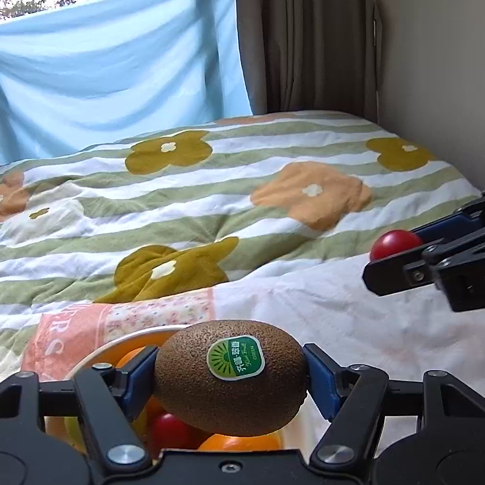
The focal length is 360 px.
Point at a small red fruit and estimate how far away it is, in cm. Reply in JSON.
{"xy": [169, 431], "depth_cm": 21.7}
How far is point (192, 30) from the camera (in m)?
1.191
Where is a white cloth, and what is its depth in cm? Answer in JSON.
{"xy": [404, 336], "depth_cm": 29.2}
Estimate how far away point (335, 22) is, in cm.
111.4
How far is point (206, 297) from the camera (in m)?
0.353
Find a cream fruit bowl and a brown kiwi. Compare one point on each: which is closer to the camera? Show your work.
Cream fruit bowl: pixel (105, 349), depth ≈ 27.2 cm
Brown kiwi: pixel (231, 383), depth ≈ 12.2 cm
Compare the depths: 12.2 < 27.2
Closer: brown kiwi
